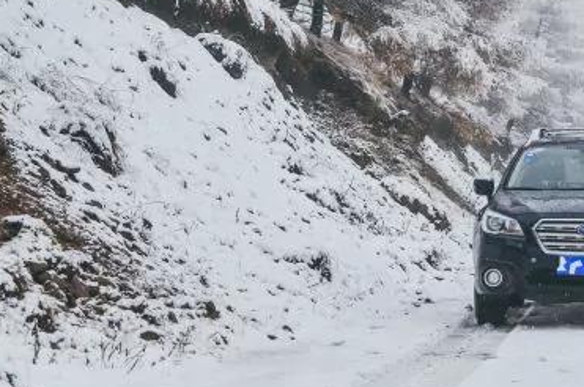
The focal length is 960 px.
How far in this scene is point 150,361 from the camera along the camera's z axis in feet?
22.0

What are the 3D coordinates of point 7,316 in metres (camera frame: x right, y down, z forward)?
(-1.76, 0.76, 6.23)

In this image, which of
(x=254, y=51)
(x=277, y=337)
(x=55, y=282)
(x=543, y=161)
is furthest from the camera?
(x=254, y=51)

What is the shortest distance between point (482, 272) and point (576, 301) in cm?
91

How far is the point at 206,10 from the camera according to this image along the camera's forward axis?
14.9 meters

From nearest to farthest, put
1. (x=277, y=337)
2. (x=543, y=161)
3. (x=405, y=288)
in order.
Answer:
1. (x=277, y=337)
2. (x=543, y=161)
3. (x=405, y=288)

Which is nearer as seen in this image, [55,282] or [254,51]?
[55,282]

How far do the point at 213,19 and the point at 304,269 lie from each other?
19.7ft

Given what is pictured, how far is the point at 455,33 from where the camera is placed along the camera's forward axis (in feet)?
78.5

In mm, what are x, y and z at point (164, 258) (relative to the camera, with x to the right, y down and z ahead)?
(-1095, 560, 8539)

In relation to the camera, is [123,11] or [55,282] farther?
[123,11]

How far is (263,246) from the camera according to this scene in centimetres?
1036

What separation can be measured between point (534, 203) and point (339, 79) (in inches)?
427

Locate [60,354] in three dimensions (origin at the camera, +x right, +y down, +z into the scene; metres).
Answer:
(-1.42, 0.99, 6.19)

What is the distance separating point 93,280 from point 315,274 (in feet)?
11.7

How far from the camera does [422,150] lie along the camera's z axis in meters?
23.2

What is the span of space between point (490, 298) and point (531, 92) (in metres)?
25.6

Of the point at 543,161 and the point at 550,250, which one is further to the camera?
the point at 543,161

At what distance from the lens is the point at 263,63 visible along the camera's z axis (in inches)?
646

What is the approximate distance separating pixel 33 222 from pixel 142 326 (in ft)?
3.58

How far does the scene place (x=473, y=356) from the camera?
24.7 ft

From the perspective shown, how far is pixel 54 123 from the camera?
353 inches

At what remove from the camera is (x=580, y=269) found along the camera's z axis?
8417 millimetres
